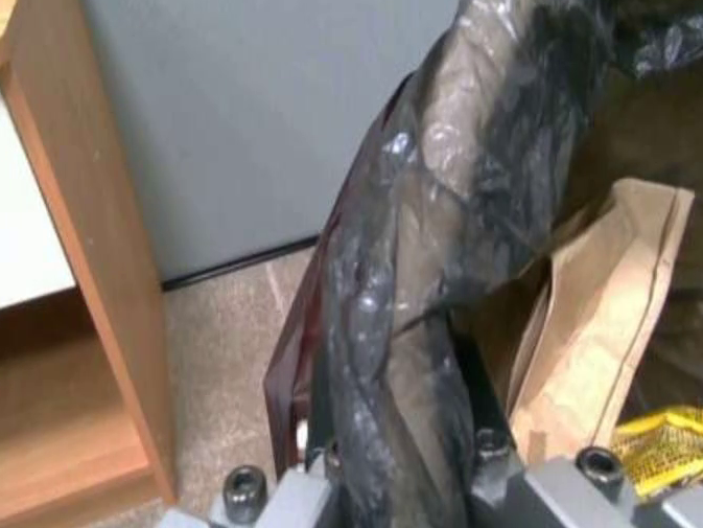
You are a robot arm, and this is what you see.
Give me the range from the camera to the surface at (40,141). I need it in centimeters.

36.2

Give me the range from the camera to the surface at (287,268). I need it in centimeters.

88.3

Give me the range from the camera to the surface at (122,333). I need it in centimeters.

50.9

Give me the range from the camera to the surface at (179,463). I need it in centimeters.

65.9

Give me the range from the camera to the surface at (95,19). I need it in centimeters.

62.6

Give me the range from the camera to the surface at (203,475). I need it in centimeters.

64.8

